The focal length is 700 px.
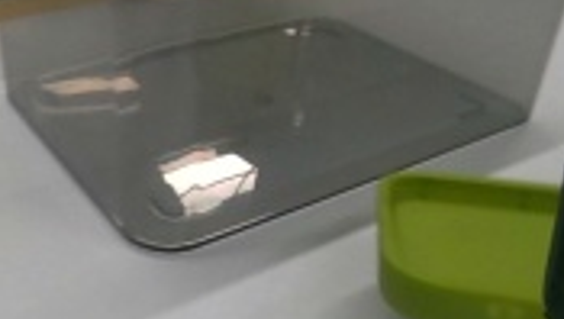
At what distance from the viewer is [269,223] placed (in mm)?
276

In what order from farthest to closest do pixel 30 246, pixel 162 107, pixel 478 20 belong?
pixel 478 20
pixel 30 246
pixel 162 107

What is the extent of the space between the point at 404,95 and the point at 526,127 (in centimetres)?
10.0

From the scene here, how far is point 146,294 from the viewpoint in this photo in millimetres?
235

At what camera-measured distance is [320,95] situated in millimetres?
259

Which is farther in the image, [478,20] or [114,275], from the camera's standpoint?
[478,20]

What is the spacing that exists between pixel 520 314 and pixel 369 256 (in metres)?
0.082

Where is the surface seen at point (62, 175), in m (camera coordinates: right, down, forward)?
(-0.093, 0.007, 0.289)

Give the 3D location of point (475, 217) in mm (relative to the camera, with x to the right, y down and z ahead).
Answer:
(61, 19, 240)

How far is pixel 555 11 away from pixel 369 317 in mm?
177

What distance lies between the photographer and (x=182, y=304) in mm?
233

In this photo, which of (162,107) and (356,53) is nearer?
(162,107)

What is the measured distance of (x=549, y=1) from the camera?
326 mm

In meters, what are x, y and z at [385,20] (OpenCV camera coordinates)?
(0.036, -0.050, 0.263)

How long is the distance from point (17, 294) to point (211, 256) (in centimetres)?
7.0

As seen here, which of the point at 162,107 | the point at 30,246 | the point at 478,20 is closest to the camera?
the point at 162,107

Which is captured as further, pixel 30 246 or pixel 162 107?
pixel 30 246

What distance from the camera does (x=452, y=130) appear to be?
1.071 ft

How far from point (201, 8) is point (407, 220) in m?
0.094

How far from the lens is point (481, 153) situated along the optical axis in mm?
339

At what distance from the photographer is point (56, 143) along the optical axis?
0.290m

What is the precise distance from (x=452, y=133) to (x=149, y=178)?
15.1 cm

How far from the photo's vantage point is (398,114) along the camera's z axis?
11.63 inches
